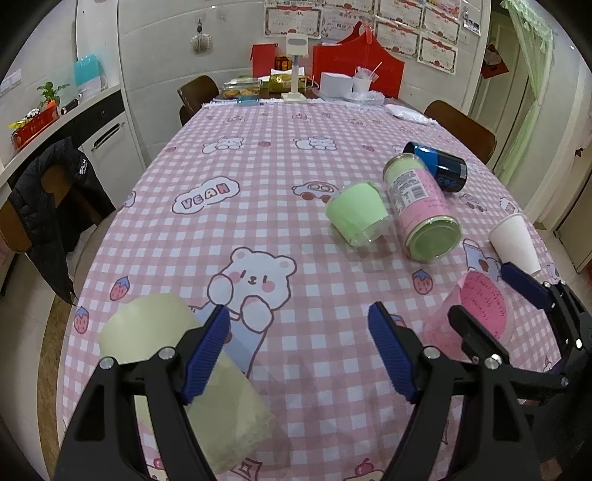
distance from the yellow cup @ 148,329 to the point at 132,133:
148.2 cm
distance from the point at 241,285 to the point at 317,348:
9.0 cm
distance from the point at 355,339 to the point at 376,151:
36.3 cm
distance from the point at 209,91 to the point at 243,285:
91.7 cm
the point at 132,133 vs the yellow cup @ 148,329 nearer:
The yellow cup @ 148,329
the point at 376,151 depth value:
40.1 cm
